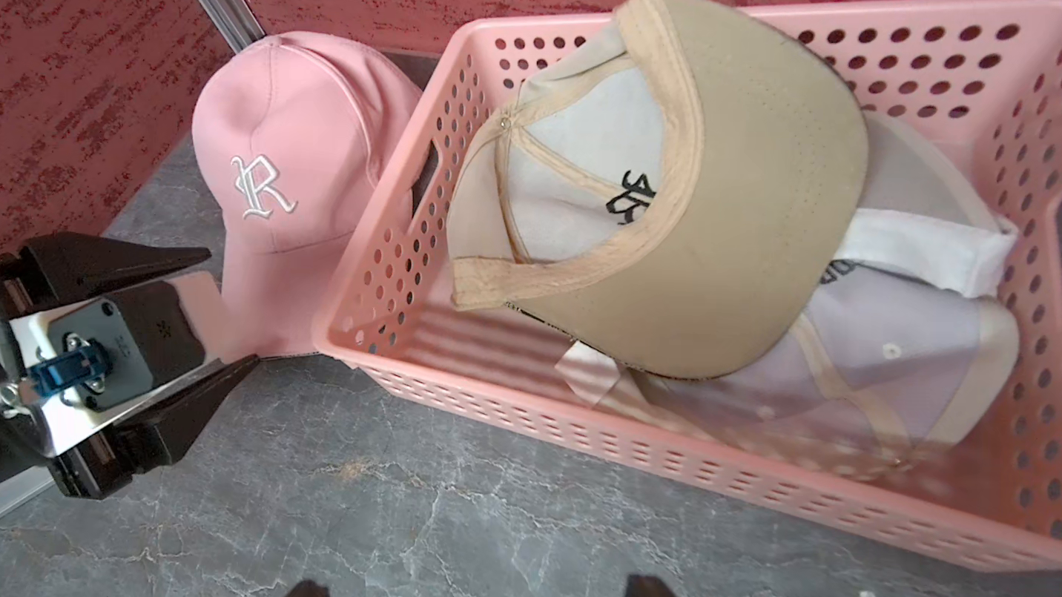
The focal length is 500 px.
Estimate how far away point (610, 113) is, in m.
0.332
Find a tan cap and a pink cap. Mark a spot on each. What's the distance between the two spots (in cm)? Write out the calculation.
Tan cap: pixel (689, 288), depth ≈ 27.5 cm
Pink cap: pixel (308, 103), depth ≈ 35.1 cm
Difference across the image ≈ 26.6 cm
Depth difference = 35.1 - 27.5 = 7.6 cm
Straight-line distance = √(difference across the image² + depth difference²) = √(26.6² + 7.6²) = 27.7 cm
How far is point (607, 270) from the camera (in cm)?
28.9
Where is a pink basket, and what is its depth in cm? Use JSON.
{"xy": [1060, 489], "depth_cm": 19.7}
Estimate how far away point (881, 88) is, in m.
0.299
